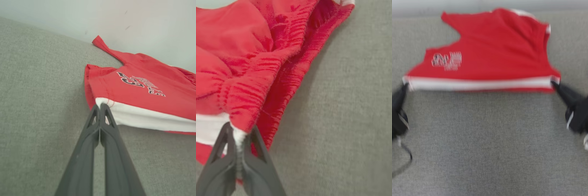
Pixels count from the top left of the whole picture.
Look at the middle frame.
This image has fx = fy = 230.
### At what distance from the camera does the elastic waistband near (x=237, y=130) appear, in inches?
About 3.5 in.

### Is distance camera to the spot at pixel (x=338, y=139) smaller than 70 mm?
No.

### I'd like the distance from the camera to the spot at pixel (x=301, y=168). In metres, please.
About 0.140 m.

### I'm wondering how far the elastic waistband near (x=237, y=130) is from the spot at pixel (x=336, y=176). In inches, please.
About 2.8 in.

